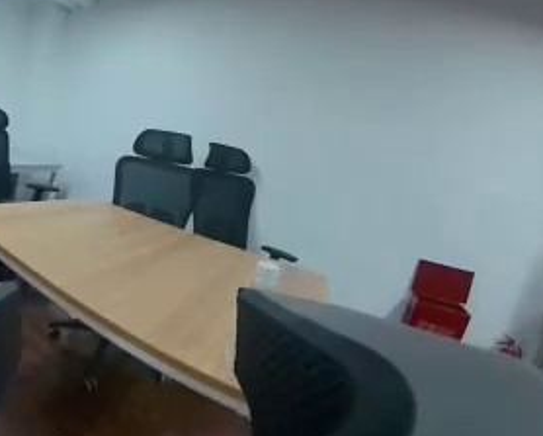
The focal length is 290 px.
<question>Which is the more faraway one, point 245,8 or the bottle at 270,272?
1. point 245,8
2. the bottle at 270,272</question>
<answer>1</answer>
<question>Quick one: depth of point 333,10?
1. 0.61m
2. 1.24m</question>
<answer>2</answer>
<question>Now find how far point 14,85 is from the bottle at 270,272.
1. 2.48m
2. 0.73m
3. 0.40m
4. 1.35m</question>
<answer>1</answer>
<question>How far from the camera would you say point 366,145 is?
1. 3.22m
2. 0.84m
3. 2.05m
4. 1.31m</question>
<answer>4</answer>
<question>am i right that point 196,270 is further from camera than point 14,85
1. No
2. Yes</question>
<answer>1</answer>
<question>Find the distance between point 366,145 and point 41,42.
1. 1.41m
2. 2.37m
3. 0.84m
4. 0.50m</question>
<answer>2</answer>
<question>I'd like the distance from the camera to point 41,42.
1. 1.54m
2. 1.00m
3. 0.65m</question>
<answer>1</answer>
